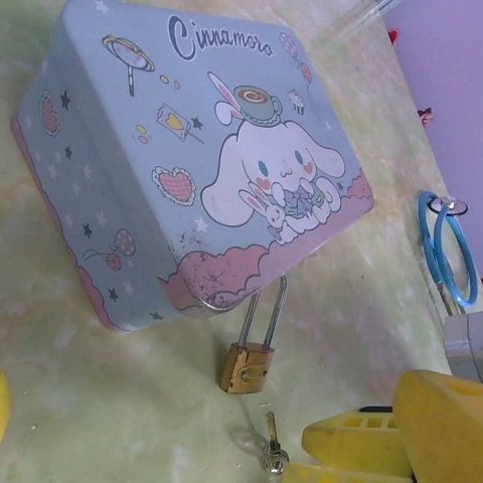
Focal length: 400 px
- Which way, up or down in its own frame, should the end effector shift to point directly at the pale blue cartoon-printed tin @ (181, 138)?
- up
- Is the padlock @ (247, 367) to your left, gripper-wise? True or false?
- false
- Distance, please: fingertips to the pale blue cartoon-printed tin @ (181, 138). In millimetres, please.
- 94 mm
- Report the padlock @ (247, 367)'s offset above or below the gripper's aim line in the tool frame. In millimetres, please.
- 93 mm down
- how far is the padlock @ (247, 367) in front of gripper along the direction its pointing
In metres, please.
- 0.086 m
